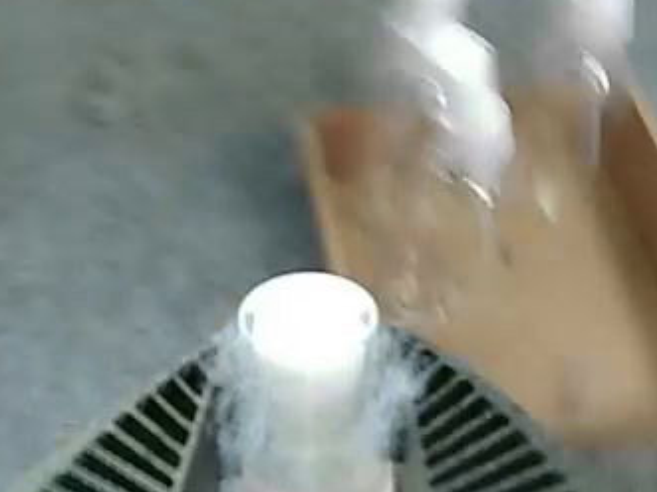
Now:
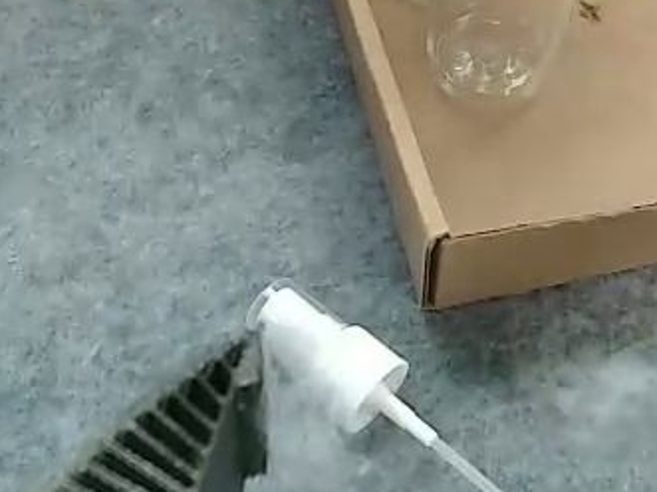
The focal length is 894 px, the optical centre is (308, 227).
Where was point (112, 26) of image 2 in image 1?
[144, 233]
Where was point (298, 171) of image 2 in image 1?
hidden
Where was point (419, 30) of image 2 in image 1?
[377, 257]
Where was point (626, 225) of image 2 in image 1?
hidden
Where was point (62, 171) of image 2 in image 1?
[103, 353]
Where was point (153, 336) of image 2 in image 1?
hidden
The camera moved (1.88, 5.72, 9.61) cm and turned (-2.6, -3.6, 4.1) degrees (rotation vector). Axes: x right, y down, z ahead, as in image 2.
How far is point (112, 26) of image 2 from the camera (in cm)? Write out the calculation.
Same point in image 1: (144, 233)
Lens distortion: small
With the camera's turn undone = (144, 233) rotated by (2.6, 3.6, -4.1) degrees = (201, 202)
Shift in y = 202 − 26 = 176 px
Pixels from centre = 202 − 227 = -25 px
Depth = (focal length × move down − pixels from centre × move ahead) ÷ shift = (894 × 5.72 − (-25) × 9.61) ÷ 176 = (5113.68 − (-240.25)) ÷ 176 = 5353.93 ÷ 176 = 30.4 cm
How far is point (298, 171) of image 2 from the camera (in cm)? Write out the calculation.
Same point in image 1: hidden, so can't triangulate
Estimated depth ≈ 27.2 cm
